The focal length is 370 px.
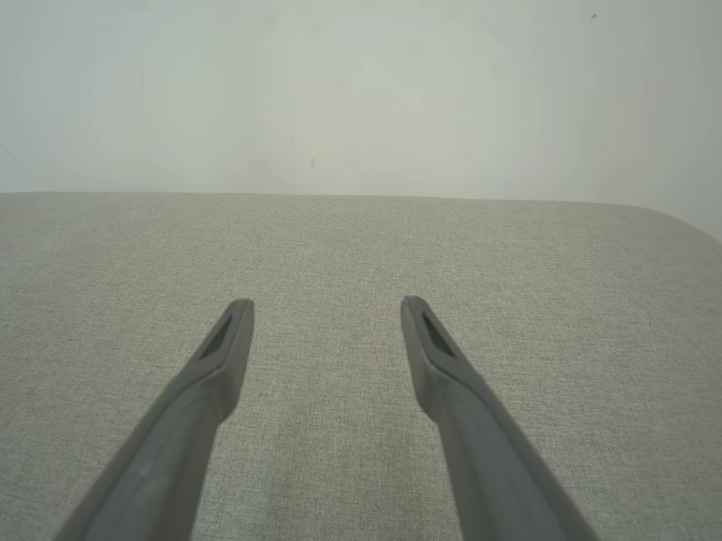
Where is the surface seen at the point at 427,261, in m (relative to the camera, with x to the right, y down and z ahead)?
(0.057, -0.007, 0.320)

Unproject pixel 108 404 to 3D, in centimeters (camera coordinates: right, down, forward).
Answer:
(-14.8, 7.8, 19.9)

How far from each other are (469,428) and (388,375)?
0.15m

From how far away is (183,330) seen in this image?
0.802 ft

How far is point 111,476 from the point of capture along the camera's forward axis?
56 mm

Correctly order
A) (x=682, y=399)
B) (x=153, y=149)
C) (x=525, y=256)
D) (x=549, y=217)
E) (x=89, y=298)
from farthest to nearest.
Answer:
(x=153, y=149) → (x=549, y=217) → (x=525, y=256) → (x=89, y=298) → (x=682, y=399)

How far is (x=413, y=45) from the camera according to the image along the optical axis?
0.54 meters

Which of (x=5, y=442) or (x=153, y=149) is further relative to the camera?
(x=153, y=149)

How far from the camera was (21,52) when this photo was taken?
572 millimetres

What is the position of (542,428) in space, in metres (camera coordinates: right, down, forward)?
(0.097, 0.085, 0.194)

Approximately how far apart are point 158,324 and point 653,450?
30.7 cm

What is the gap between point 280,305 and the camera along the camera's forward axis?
0.27 meters

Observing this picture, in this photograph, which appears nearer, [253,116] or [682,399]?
[682,399]

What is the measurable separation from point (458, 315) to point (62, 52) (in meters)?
0.74

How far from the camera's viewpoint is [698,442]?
188 millimetres

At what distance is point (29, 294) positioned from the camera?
274 millimetres

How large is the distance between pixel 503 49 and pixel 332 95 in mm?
246

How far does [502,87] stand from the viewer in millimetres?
554

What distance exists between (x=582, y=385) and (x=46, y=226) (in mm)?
518

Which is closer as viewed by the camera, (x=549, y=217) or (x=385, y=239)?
(x=385, y=239)

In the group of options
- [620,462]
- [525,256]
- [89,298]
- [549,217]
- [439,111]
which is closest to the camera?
[620,462]

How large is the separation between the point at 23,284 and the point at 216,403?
0.32 meters

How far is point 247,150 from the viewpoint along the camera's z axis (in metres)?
0.63
